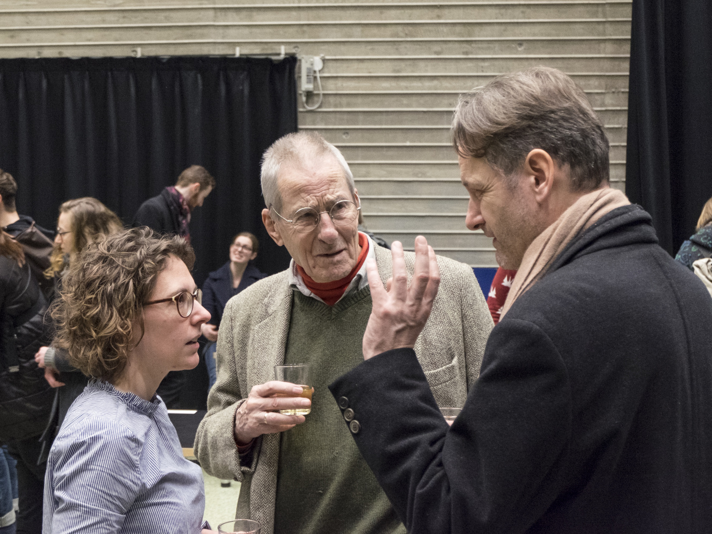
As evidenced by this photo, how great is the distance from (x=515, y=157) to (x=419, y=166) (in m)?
5.27

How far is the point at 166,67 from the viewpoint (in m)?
6.18

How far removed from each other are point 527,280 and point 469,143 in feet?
0.77

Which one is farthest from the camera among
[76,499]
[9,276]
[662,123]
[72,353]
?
[662,123]

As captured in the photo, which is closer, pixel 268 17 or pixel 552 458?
pixel 552 458

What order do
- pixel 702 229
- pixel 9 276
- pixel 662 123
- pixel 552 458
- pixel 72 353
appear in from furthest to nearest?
pixel 662 123, pixel 702 229, pixel 9 276, pixel 72 353, pixel 552 458

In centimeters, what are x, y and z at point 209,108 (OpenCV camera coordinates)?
(-130, -141, 623)

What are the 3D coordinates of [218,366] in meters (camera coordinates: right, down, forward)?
(-0.35, 0.26, 1.80)

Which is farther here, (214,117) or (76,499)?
(214,117)

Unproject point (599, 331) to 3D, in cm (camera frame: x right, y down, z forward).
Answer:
(30, 8, 87)

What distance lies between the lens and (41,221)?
6400mm

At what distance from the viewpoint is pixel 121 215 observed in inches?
252

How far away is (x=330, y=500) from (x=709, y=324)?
2.97 feet

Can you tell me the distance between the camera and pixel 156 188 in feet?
20.6

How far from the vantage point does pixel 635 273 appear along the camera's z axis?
0.93m

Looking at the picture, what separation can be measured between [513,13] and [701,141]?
6.33 ft

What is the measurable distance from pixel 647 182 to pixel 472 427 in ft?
17.7

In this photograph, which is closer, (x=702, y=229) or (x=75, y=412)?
(x=75, y=412)

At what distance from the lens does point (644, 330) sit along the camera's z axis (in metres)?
0.88

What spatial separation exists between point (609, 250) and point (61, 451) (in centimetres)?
98

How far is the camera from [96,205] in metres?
3.53

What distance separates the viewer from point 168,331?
4.89 feet

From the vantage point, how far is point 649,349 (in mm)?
880
